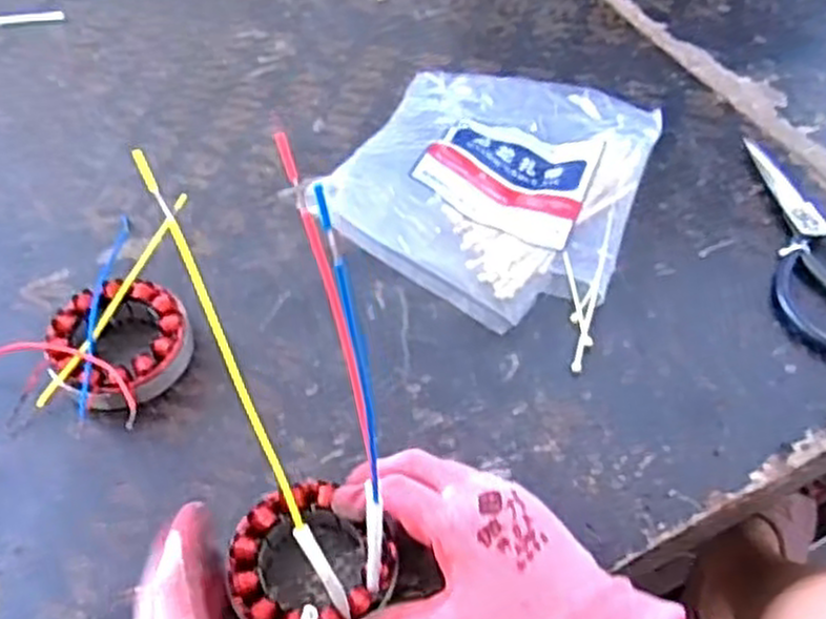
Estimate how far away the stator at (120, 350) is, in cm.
50.6
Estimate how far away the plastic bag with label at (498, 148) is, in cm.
57.7
